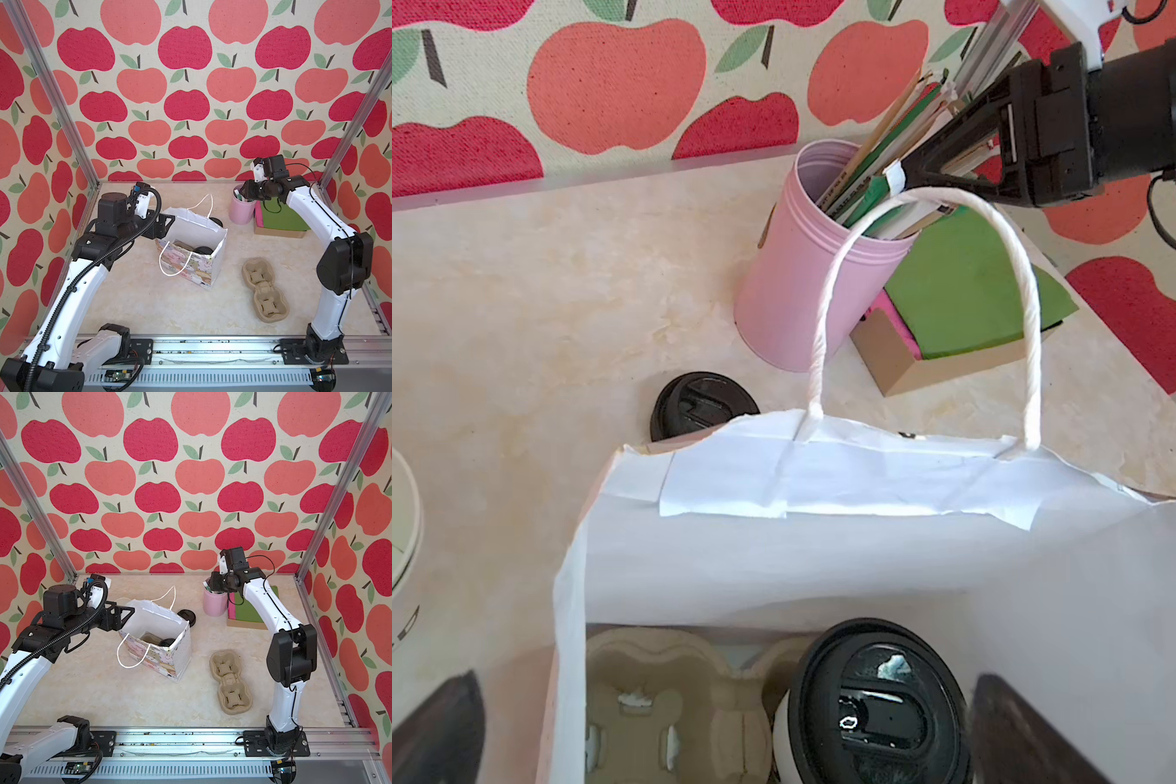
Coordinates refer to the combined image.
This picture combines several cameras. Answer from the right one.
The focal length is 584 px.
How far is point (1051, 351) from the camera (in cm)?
65.8
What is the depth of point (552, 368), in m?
0.468
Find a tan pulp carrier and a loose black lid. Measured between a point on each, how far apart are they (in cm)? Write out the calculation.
Tan pulp carrier: at (661, 736), depth ≈ 32.5 cm
Loose black lid: at (701, 404), depth ≈ 45.7 cm
Difference in the image plane ≈ 16.7 cm
Depth difference = 45.7 - 32.5 = 13.2 cm
Distance = √(difference in the image plane² + depth difference²) = √(16.7² + 13.2²) = 21.3 cm
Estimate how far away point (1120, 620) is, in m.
0.228
